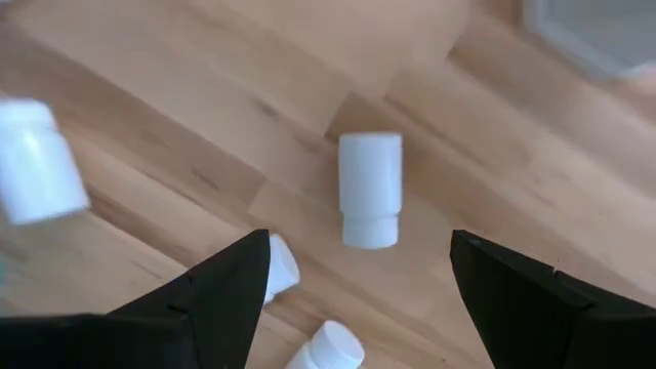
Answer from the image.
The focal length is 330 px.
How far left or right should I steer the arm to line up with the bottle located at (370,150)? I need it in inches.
Maybe 0.4 in to the right.
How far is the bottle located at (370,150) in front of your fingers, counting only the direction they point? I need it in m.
About 0.098 m along the axis.
